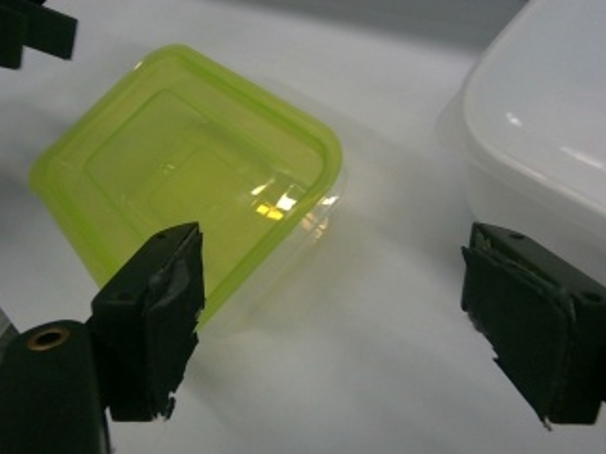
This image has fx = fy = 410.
Of the point at (x=389, y=254) and the point at (x=586, y=140), the one sitting further away is the point at (x=389, y=254).
A straight line from the point at (x=565, y=180) to the point at (x=519, y=269) would be 47 mm long.
The camera sees the point at (x=565, y=180) at a depth of 112 mm.
Judging by eye, the point at (x=249, y=207) is 221 mm from the camera.
Taking depth into account, the point at (x=249, y=207) and the point at (x=463, y=226) are 107 mm apart.
From the lens, the point at (x=383, y=173) is about 208 mm away.
The distance from the camera to the point at (x=463, y=226) minus the distance to the point at (x=519, y=269) comes out to 102 mm.
